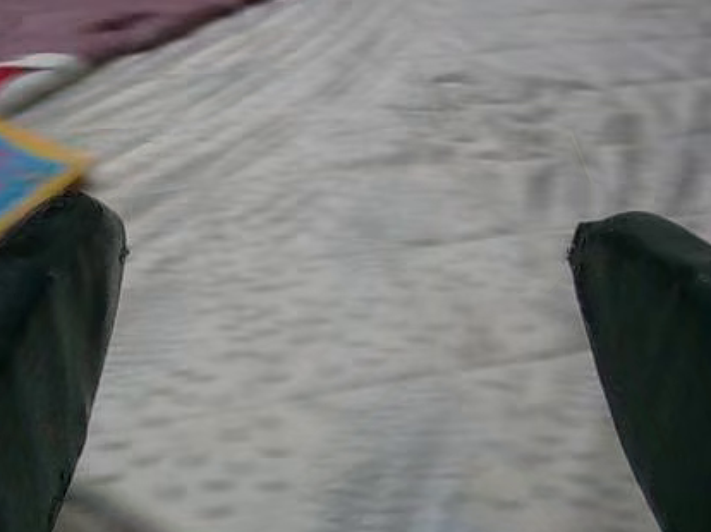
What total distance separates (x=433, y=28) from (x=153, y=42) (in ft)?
0.971

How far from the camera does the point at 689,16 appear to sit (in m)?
0.821

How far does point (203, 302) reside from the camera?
15.27 inches

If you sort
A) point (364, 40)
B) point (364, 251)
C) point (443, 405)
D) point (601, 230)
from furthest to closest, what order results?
point (364, 40) → point (364, 251) → point (443, 405) → point (601, 230)

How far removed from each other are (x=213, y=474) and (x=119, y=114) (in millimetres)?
351

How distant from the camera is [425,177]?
1.659 ft

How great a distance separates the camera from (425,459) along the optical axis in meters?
0.323

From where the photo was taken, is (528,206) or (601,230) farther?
(528,206)

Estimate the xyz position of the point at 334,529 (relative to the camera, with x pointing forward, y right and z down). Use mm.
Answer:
(294, -9, 106)

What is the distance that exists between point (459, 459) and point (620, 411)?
0.781ft

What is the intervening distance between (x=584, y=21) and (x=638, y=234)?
78.1cm

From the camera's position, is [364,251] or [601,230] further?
[364,251]

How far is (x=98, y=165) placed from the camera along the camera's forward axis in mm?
491

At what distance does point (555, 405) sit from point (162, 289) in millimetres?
216

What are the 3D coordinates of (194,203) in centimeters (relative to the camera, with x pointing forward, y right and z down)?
(46.3, -10.8, -4.2)

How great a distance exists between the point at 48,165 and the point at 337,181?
200 mm

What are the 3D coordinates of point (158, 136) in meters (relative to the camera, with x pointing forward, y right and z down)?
(0.528, -0.153, -0.101)

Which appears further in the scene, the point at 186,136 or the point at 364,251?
the point at 186,136

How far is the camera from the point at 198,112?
0.562 meters

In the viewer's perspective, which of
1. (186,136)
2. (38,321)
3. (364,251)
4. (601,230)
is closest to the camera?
(38,321)

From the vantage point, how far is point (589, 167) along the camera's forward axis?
1.753 feet

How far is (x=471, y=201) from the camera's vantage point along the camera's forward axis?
0.485 metres

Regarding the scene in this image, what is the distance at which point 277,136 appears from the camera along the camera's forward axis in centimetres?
53.9
